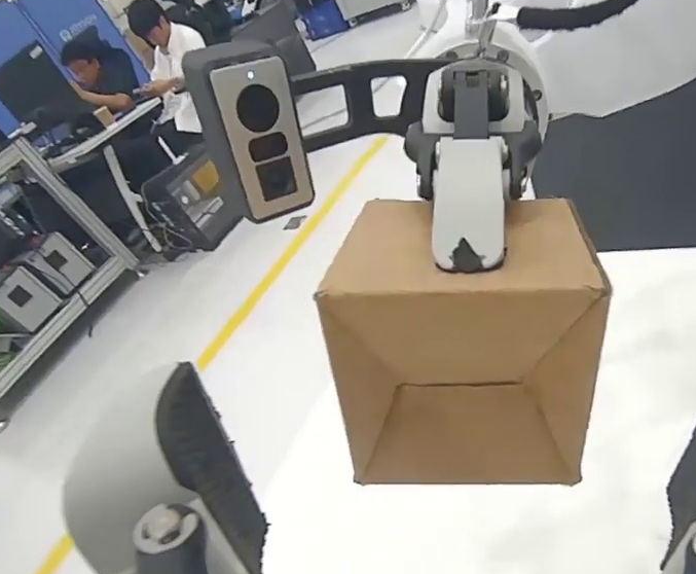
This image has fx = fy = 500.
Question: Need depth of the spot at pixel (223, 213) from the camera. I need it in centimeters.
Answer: Approximately 315.5 centimeters

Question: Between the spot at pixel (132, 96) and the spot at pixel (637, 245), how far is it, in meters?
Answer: Approximately 3.004 meters

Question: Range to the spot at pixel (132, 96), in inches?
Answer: Approximately 129.7 inches

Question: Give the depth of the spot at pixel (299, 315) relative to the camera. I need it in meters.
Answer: Approximately 2.167 meters

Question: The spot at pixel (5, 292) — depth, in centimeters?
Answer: Approximately 274.6 centimeters

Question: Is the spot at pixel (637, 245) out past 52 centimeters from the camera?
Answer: Yes

